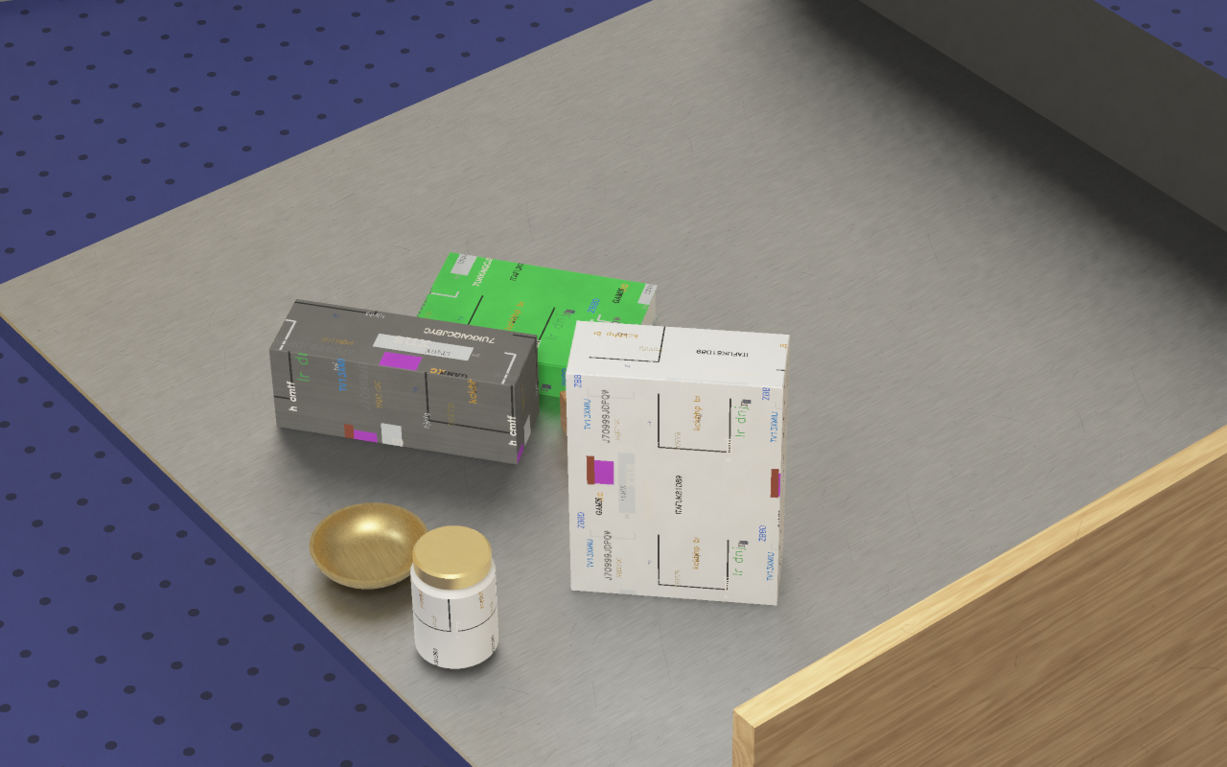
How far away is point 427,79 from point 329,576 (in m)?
1.796

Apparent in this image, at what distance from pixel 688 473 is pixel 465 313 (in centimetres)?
37.3

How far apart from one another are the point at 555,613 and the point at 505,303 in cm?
34.5

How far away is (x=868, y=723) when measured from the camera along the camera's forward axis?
6.604 ft

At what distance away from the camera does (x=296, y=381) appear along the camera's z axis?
2577 millimetres

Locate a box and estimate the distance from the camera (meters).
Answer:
(677,461), 2.366 meters

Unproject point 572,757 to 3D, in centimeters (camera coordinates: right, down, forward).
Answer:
(-2.9, 26.9, 232.3)

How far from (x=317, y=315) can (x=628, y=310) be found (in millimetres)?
262

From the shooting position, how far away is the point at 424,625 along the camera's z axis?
237.1 centimetres

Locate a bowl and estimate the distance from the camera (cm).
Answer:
(366, 545), 249.7 cm

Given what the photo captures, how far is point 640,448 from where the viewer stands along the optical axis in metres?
2.362

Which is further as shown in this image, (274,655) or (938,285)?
(274,655)

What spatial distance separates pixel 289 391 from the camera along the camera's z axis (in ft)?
8.485

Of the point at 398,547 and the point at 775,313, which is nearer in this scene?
the point at 398,547

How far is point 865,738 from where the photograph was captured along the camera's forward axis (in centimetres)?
202.0

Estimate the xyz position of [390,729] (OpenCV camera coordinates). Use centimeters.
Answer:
(-22.4, 34.7, 325.0)

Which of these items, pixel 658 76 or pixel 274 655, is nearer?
pixel 658 76

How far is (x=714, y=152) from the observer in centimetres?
290.7

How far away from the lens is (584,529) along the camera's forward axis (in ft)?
7.935
